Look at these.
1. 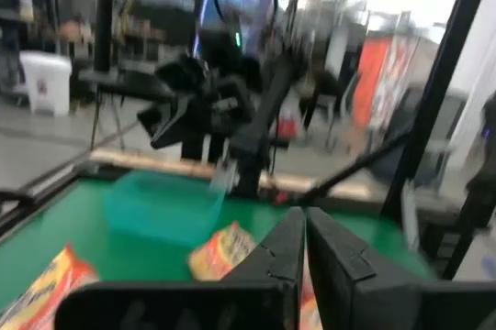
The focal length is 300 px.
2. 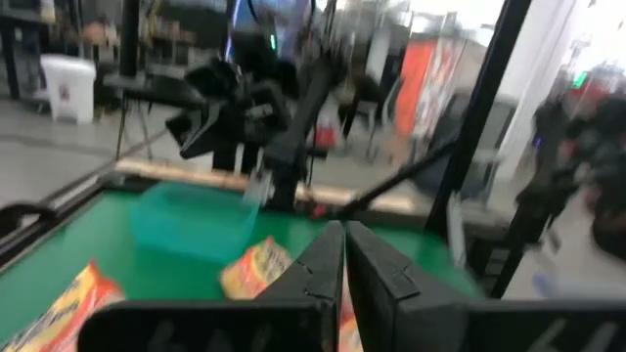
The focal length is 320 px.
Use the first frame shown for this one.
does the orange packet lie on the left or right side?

Left.

